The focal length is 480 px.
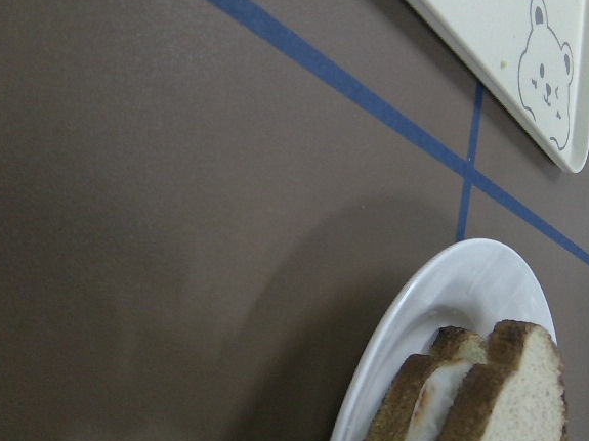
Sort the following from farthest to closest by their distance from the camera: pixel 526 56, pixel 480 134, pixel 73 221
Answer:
pixel 526 56, pixel 480 134, pixel 73 221

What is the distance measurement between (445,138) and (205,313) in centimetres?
16.7

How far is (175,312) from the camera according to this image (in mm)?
143

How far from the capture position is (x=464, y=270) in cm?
21.0

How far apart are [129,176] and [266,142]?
0.052 m

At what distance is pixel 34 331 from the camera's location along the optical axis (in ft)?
0.382

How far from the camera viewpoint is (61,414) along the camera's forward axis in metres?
0.121

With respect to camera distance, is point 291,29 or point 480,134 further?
point 480,134

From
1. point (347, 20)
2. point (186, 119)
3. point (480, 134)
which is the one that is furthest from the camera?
point (480, 134)

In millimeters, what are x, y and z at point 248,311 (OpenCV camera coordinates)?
(-16, 31, 162)

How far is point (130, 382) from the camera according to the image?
0.438ft

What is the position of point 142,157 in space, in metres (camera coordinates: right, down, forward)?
(-0.043, -0.018, 0.135)

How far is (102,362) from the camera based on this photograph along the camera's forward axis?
0.128 meters

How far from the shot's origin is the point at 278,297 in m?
0.171

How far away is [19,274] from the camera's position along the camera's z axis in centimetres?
11.4

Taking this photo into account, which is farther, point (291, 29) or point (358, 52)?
point (358, 52)

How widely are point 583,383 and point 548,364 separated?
0.981 ft

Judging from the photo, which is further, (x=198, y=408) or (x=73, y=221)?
(x=198, y=408)

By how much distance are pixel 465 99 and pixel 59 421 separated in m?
0.246

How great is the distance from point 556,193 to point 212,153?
33.5 centimetres

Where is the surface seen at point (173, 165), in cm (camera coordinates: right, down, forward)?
(-3.6, -1.6, 14.2)

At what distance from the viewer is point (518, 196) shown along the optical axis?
1.074ft

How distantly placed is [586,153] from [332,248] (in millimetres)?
307
